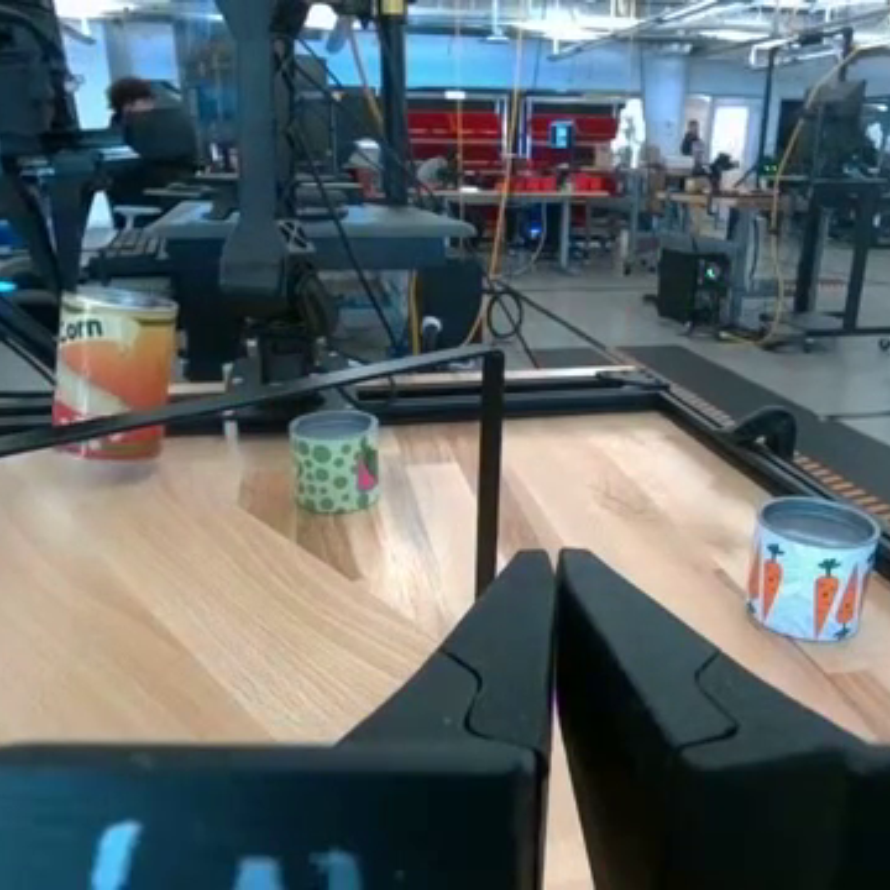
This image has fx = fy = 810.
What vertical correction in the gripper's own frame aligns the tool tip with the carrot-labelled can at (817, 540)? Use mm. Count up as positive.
-141
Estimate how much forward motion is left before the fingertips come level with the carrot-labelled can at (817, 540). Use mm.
297
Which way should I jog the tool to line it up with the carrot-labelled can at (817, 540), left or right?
right
